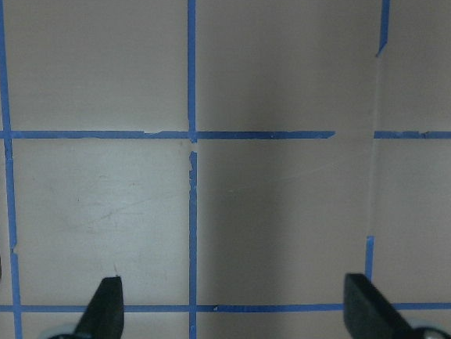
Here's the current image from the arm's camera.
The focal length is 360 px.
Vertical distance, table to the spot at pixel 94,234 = 0.0 centimeters
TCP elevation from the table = 31.9 centimeters
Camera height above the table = 47.2 centimeters
